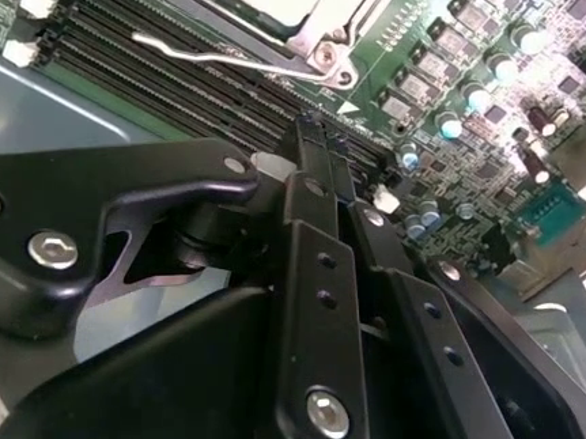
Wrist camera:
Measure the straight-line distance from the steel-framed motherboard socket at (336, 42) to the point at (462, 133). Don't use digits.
Seven centimetres.
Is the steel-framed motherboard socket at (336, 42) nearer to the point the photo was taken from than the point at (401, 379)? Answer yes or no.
No.
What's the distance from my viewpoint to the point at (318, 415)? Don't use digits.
Six centimetres.
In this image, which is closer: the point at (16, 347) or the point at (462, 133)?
The point at (16, 347).
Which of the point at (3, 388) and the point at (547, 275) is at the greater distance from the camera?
The point at (547, 275).
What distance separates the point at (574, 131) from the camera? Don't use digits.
Twenty-two centimetres.
